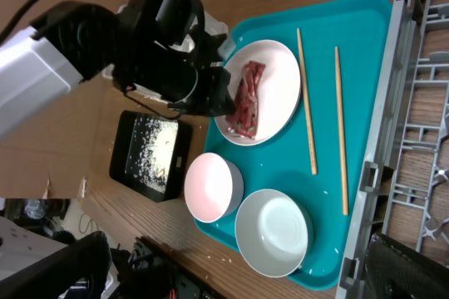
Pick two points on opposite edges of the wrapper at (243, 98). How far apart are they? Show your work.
Physical span ≈ 13.4 cm
Edges: (239, 135), (249, 61)
Span in pixels = √((249 − 239)² + (135 − 61)²) = 75 px
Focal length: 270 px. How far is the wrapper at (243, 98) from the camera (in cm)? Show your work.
Depth = focal length × physical span ÷ span in pixels = 270 × 13.4 ÷ 75 = 48.2 cm
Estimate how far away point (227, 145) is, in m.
0.51
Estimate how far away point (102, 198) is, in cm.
81.7
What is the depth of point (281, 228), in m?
0.41
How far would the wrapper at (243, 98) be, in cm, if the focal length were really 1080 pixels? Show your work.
Depth = focal length × physical span ÷ span in pixels = 1080 × 13.4 ÷ 75 = 193.0 cm
